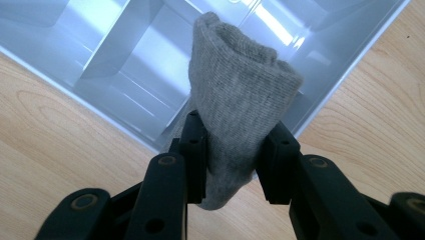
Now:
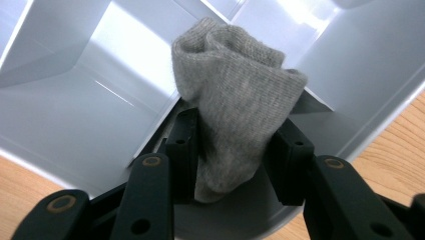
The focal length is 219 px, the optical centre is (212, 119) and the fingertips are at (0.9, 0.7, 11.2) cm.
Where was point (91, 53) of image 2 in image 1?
[132, 62]
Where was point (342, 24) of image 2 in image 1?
[312, 42]
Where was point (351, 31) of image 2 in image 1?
[319, 47]
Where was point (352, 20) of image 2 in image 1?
[318, 38]
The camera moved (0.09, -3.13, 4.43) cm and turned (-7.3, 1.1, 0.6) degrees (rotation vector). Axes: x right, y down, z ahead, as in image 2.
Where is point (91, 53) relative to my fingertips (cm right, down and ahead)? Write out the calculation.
Match in image 1: (132, 62)
Lens distortion: small
Without the rotation = (132, 62) rotated by (7.3, -1.1, -0.6) degrees = (123, 31)
Parallax in x = 123 - 91 = 32 px
Pixels from centre = 123 - 212 = -89 px
Depth = (focal length · move right - pixels from centre · move ahead) / parallax = (219 · 0.09 - (-89) · 4.43) / 32 = (19.71 - (-394.27)) / 32 = 413.98 / 32 = 12.9 cm
Right of the camera = (x - centre x) · depth / focal length = (91 - 212) · 12.9 / 219 = -7.1 cm
Down from the camera = (y - centre y) · depth / focal length = (53 - 119) · 12.9 / 219 = -3.9 cm
From the fingertips = (right, down, depth) - fingertips = (-7.1, -3.9, 12.9) - (0.9, 0.7, 11.2) = (-8.0, -4.6, 1.7) cm
Between the fingers? no
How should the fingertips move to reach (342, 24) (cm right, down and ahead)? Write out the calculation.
Match in image 1: (312, 42)
Lens distortion: small
Without the rotation = (312, 42) rotated by (7.3, -1.1, -0.6) degrees = (311, 9)
Parallax in x = 311 - 342 = -31 px
Pixels from centre = 311 - 212 = 99 px
Depth = (focal length · move right - pixels from centre · move ahead) / parallax = (219 · 0.09 - 99 · 4.43) / (-31) = (19.71 - 438.57) / (-31) = -418.86 / (-31) = 13.5 cm
Right of the camera ≈ 8.1 cm
Down from the camera ≈ -6.0 cm
From the fingertips = (right, down, depth) - fingertips = (8.1, -6.0, 13.5) - (0.9, 0.7, 11.2) = (7.2, -6.7, 2.3) cm
Between the fingers? no
